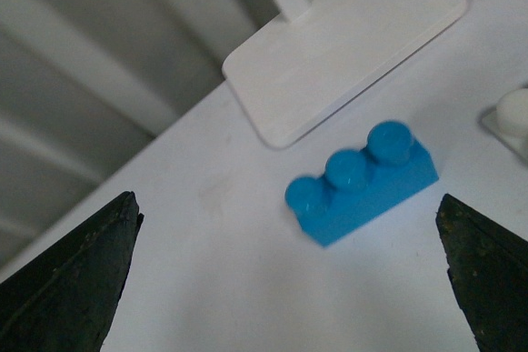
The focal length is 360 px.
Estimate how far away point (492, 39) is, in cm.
29.0
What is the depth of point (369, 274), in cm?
24.7
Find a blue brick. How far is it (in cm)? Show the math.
Location: (363, 183)
Opposite edges: (297, 219), (420, 144)
Size in the image = √((420 − 297)² + (219 − 144)²) = 144 px
Physical size ≈ 9.5 cm
Distance = focal length × physical size ÷ size in the image = 360 × 9.5 ÷ 144 = 23.8 cm
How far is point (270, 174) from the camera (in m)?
0.342
